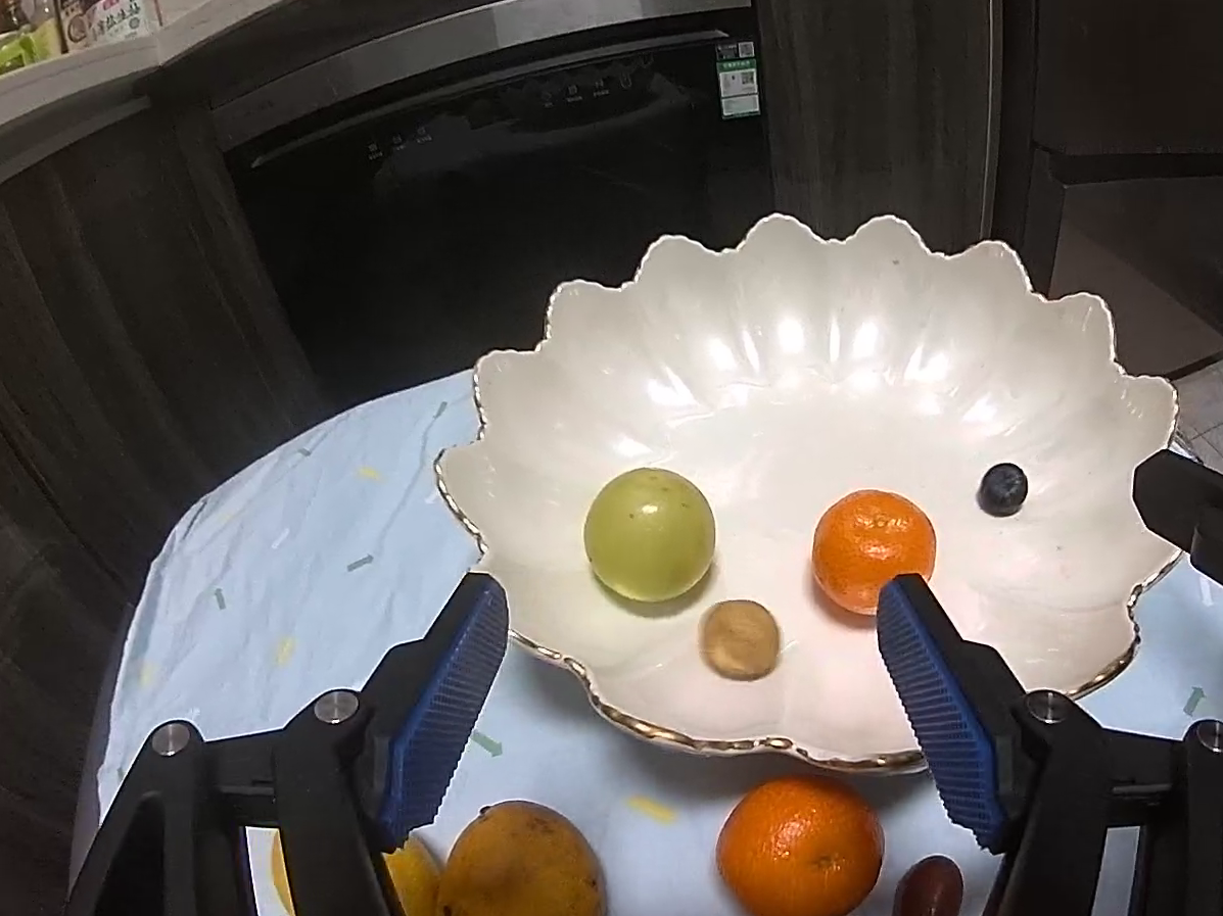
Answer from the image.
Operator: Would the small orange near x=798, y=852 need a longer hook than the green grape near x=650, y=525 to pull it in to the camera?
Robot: No
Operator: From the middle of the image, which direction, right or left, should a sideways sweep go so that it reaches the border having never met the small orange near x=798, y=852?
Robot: Left
